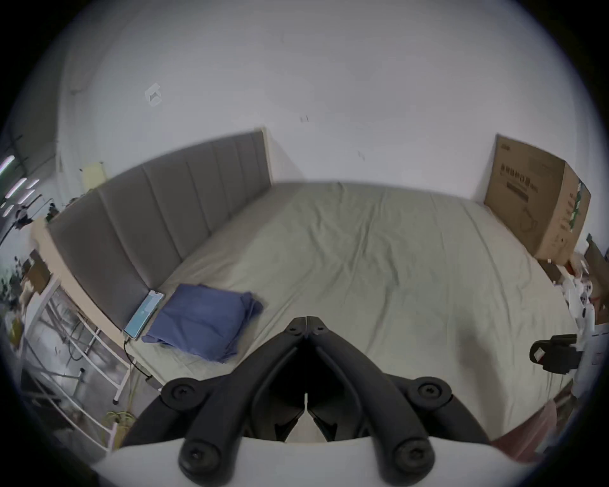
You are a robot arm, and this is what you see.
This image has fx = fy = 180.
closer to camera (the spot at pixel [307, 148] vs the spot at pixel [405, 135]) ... the spot at pixel [405, 135]
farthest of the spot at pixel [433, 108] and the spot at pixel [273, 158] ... the spot at pixel [273, 158]
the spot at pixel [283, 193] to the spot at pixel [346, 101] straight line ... 66.8 cm
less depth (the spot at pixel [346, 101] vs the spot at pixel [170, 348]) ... the spot at pixel [170, 348]
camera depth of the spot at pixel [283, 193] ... 104.1 cm
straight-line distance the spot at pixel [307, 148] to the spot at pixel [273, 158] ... 24.0 cm
